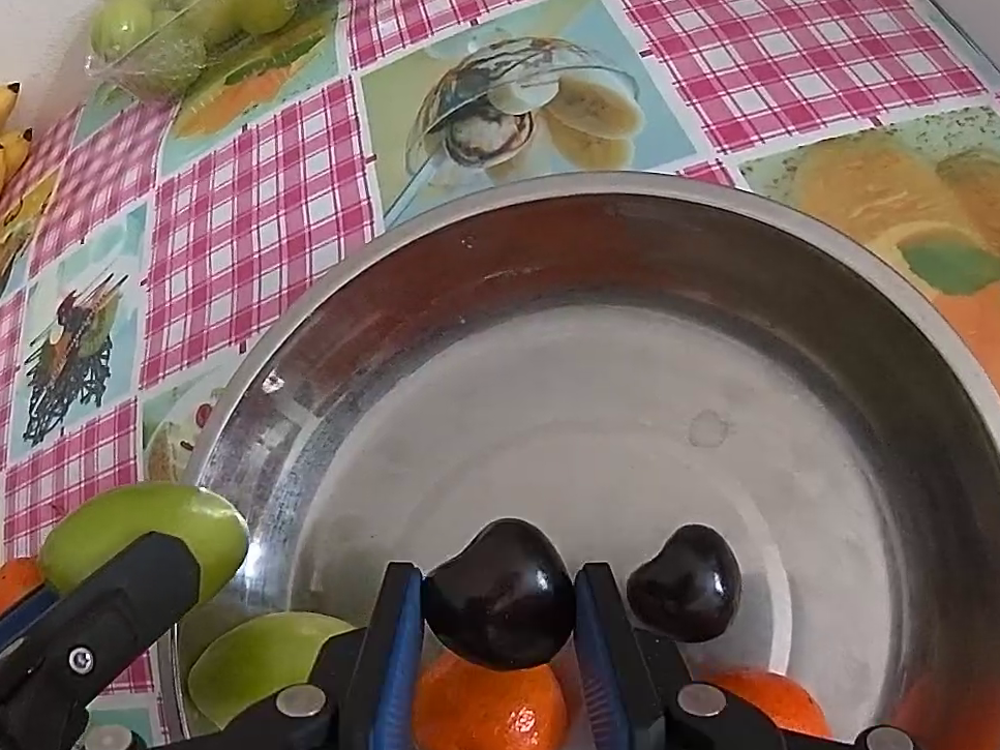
(1) Should a centred tool travel away from or towards the left side of the frame to grab the tangerine at (x=784, y=700)?
1. towards
2. away from
Solution: 2
(2) If a text caption were centered exactly between the dark cherry at (x=503, y=602) and the tangerine at (x=784, y=700), on which side of the caption would the tangerine at (x=784, y=700) be: right or left?
1. right
2. left
Solution: 1
